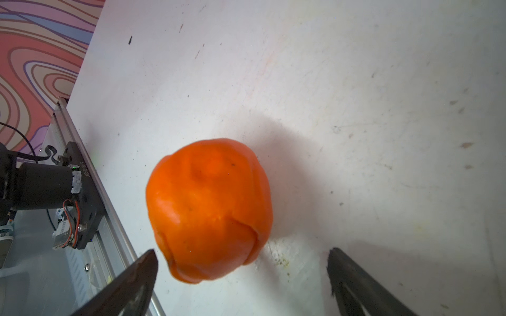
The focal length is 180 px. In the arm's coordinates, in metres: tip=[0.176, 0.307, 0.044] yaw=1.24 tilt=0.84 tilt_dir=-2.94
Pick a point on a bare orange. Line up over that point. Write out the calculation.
Bare orange: at (211, 211)
Where the gripper would land: (245, 258)
Error right in the picture ≈ 0.000 m
Error up in the picture ≈ 0.023 m
Picture right, in the arm's axes = (cos(yaw), sin(yaw)) = (cos(1.24), sin(1.24)) = (0.325, 0.946)
Picture up, in the arm's axes = (-sin(yaw), cos(yaw)) = (-0.946, 0.325)
Move = error right × picture right + error up × picture up = 0.000 × (0.325, 0.946) + 0.023 × (-0.946, 0.325) = (-0.022, 0.007) m
New position = tip + move = (0.176, 0.307) + (-0.022, 0.007) = (0.154, 0.314) m
Distance to move = √((-0.022)² + 0.007²) = 0.023 m
Lined up before the move (within 0.02 m)? 0.023 ≥ 0.02, so no
